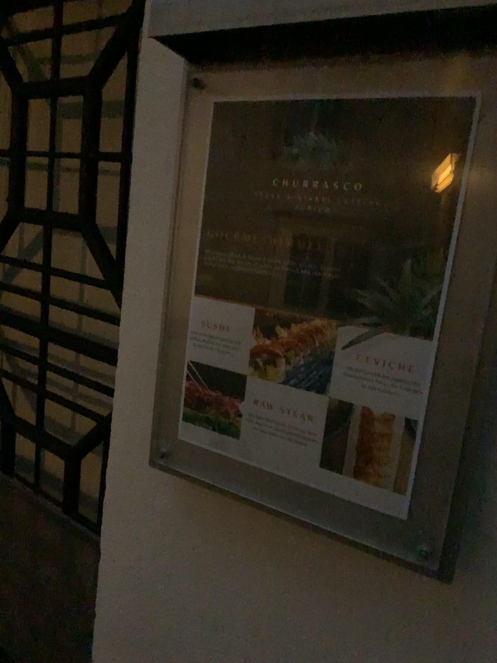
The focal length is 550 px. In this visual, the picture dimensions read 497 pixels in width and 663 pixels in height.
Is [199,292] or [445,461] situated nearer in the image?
[445,461]

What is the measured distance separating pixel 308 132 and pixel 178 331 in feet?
0.94

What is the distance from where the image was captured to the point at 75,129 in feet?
5.16

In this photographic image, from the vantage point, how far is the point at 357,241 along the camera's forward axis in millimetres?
570

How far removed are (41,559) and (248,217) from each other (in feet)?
4.52

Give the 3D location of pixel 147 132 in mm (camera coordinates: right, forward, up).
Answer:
(-136, 749, 262)

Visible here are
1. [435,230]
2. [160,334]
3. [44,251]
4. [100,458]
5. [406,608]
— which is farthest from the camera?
[100,458]

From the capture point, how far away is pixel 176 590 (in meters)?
0.80

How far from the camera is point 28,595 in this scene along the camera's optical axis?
164 cm

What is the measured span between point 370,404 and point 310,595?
0.94 feet

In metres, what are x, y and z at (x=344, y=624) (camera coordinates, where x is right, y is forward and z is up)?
(0.12, 0.67, -0.37)

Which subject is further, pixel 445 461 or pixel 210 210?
pixel 210 210

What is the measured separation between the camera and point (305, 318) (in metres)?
0.61

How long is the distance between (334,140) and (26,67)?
54.8 inches

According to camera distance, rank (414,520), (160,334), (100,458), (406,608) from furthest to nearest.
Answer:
(100,458) → (160,334) → (406,608) → (414,520)

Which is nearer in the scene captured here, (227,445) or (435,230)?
(435,230)

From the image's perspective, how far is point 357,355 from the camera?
581mm

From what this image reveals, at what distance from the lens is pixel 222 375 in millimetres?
670

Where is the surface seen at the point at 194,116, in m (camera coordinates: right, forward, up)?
(-0.06, 0.67, 0.25)

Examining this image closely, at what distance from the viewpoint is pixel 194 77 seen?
0.67 m

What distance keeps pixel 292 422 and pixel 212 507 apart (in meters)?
0.21

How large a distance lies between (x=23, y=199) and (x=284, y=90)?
4.02 feet

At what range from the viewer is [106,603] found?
2.82 ft
